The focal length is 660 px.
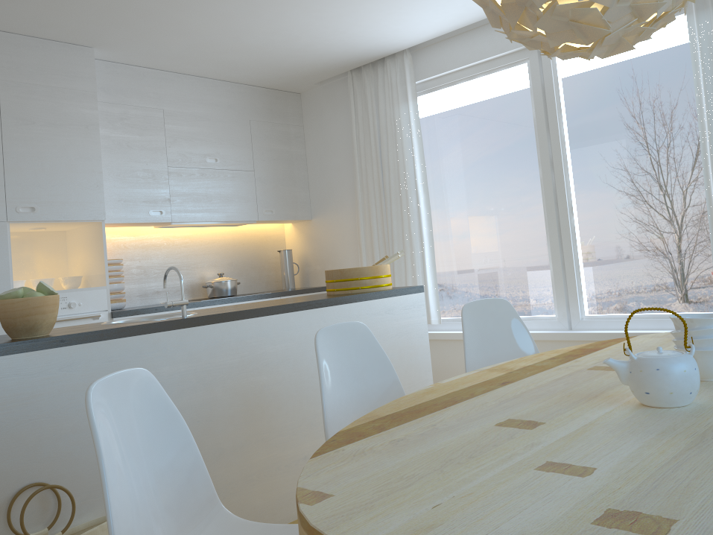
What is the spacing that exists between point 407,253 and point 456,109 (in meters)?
1.14

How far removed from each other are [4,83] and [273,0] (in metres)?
1.68

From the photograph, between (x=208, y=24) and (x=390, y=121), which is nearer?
(x=208, y=24)

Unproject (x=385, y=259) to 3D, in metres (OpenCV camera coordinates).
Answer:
(0.16, -0.04, 3.67)

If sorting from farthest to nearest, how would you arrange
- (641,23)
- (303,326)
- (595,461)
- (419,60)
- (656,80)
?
(419,60)
(656,80)
(303,326)
(641,23)
(595,461)

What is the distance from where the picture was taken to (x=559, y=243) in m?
4.35

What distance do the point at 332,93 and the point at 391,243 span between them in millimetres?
1481

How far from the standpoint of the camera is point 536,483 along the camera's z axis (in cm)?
104

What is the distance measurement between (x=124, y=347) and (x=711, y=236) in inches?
121

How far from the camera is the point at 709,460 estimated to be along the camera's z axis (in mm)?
1067

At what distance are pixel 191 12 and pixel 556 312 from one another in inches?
118

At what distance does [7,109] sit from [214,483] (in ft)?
8.69

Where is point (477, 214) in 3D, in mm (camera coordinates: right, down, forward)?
(885, -391, 4806)

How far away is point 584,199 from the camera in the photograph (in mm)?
4236

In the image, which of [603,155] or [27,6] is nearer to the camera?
[27,6]

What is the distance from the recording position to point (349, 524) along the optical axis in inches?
37.7

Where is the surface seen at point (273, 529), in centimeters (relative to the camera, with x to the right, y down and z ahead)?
(-20, 64, 166)

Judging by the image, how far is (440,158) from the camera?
4.99 metres

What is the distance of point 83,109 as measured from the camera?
4255 mm

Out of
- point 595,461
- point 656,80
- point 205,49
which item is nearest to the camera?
point 595,461

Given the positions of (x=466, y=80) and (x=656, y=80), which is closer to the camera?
(x=656, y=80)

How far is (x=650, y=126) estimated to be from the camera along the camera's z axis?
12.8 feet

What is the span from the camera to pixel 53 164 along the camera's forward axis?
13.4 ft
